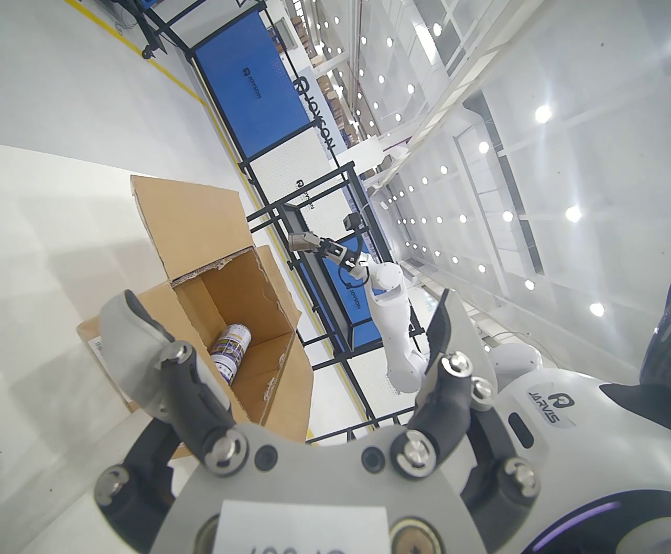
1. Please report the distance between the lens and the spot at pixel 112,163.
1.29 m
2. Please report the distance between the lens and the spot at pixel 475,91.
4.11 m
3. Please report the distance between the lens and the spot at pixel 478,357.
0.08 m
4. Please report the distance between the lens and the spot at pixel 258,285.
0.59 m
5. Please report the distance between the lens and the spot at pixel 260,14.
2.77 m
